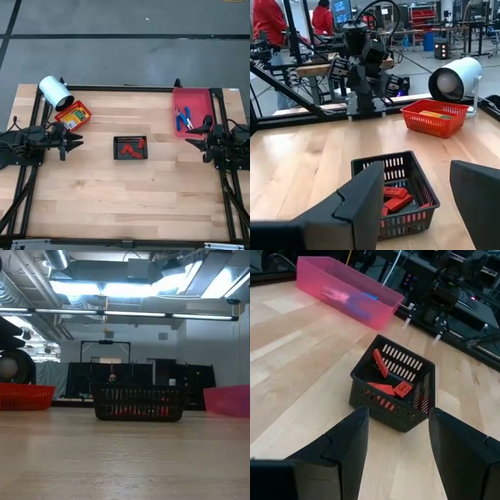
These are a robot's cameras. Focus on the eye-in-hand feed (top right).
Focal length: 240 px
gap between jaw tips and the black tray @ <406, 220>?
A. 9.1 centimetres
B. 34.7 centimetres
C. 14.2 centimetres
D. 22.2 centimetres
D.
